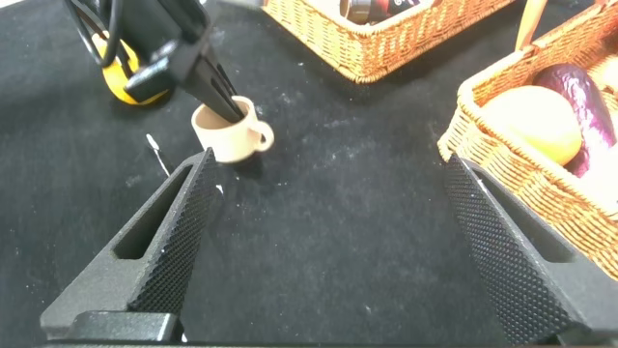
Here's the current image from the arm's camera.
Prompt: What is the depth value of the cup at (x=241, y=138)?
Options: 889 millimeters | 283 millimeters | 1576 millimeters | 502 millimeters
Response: 283 millimeters

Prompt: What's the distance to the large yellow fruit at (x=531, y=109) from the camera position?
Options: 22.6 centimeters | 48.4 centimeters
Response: 22.6 centimeters

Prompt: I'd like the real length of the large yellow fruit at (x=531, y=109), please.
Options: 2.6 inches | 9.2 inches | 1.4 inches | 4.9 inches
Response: 2.6 inches

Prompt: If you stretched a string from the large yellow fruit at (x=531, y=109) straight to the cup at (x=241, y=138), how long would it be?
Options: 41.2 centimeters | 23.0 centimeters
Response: 23.0 centimeters

